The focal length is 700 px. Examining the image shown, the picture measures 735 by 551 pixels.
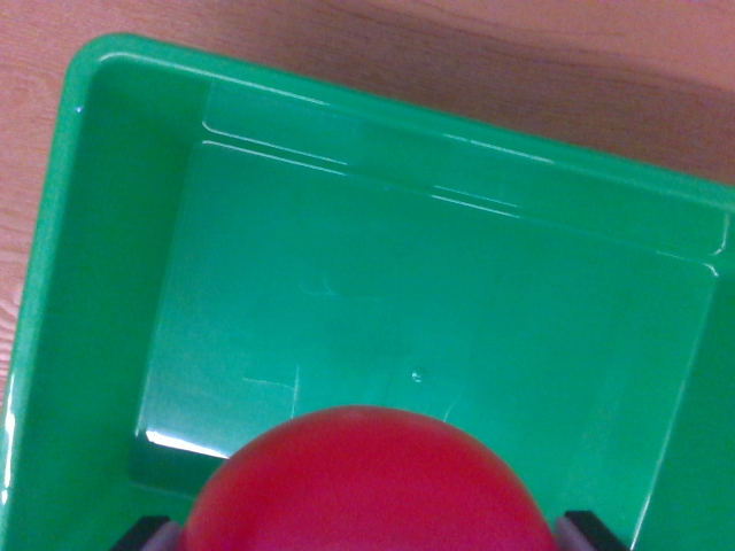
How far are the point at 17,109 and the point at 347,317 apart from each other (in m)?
0.238

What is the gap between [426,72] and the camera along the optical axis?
1.429ft

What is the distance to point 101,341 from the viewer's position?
38.9cm

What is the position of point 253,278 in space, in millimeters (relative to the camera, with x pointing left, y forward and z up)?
(76, 448, 3)

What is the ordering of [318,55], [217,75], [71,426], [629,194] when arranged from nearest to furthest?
[217,75] < [629,194] < [71,426] < [318,55]

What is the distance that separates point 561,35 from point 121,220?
0.928 ft

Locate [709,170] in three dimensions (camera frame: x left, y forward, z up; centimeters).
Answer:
(-21.3, 44.9, 7.2)

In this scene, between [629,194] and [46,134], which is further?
[46,134]

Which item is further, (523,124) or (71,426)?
(523,124)

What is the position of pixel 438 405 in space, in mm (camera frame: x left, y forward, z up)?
(-43, 463, -81)

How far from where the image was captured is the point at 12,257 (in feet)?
1.452

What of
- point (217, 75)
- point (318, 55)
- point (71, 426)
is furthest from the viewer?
point (318, 55)

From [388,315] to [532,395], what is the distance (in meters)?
0.109

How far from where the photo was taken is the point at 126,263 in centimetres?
39.3

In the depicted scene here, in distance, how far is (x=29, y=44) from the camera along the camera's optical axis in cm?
42.7

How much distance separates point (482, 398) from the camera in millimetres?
463

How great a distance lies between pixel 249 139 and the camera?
1.421 ft

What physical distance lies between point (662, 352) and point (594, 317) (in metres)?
0.051

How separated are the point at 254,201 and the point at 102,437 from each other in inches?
6.70

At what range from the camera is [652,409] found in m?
0.467

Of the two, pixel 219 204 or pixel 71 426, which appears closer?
pixel 71 426

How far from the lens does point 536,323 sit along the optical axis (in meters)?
0.458

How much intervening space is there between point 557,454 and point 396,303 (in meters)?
0.148
